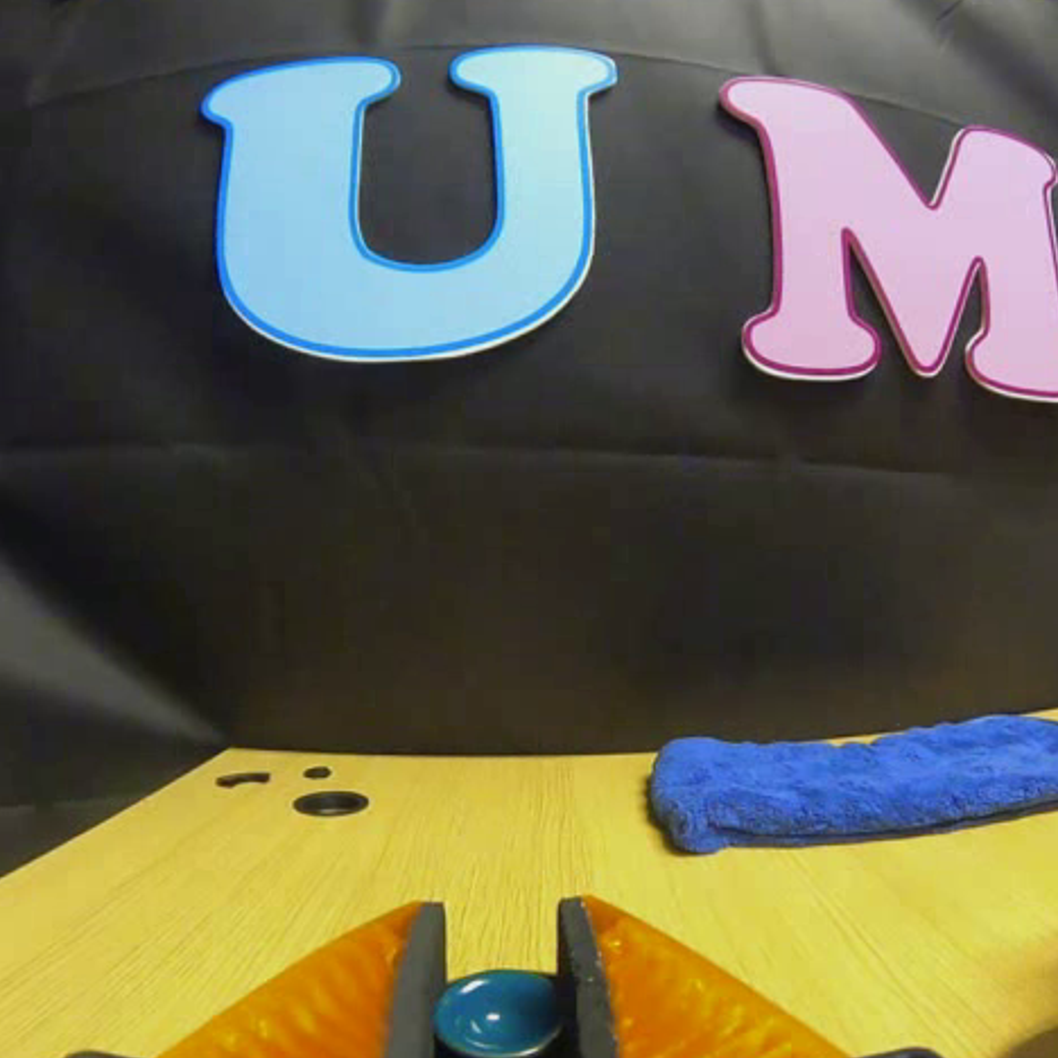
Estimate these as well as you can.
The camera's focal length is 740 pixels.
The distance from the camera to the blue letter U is 49 centimetres.
